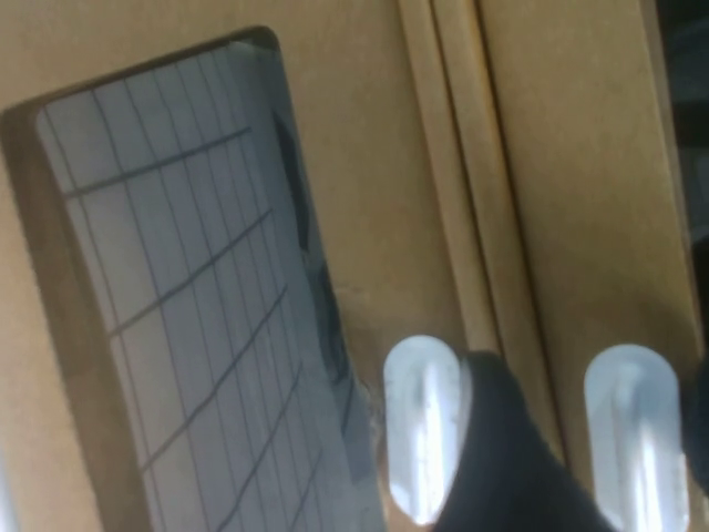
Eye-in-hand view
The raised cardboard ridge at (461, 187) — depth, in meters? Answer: ~0.131 meters
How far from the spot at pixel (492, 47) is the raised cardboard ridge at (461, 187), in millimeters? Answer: ~26 millimeters
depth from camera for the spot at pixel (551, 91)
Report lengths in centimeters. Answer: ~12.3 centimeters
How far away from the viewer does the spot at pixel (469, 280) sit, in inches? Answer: ~5.3 inches
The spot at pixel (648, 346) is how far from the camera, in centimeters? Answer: ~12.5 centimeters
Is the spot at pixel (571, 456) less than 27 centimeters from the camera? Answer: Yes
